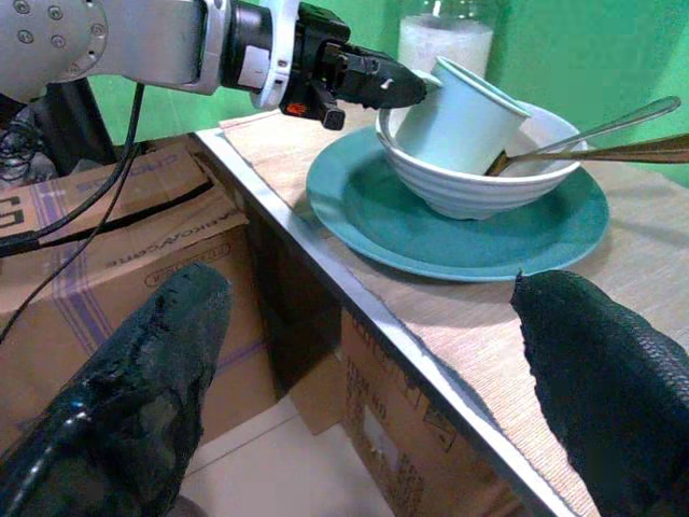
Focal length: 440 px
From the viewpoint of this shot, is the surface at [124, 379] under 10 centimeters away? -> yes
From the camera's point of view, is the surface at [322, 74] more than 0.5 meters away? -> no
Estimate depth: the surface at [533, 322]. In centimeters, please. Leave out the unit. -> 9.1
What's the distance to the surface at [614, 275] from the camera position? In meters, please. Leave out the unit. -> 0.298
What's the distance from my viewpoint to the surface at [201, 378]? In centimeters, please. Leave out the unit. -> 8.0
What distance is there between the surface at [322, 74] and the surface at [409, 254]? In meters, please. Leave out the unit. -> 0.131
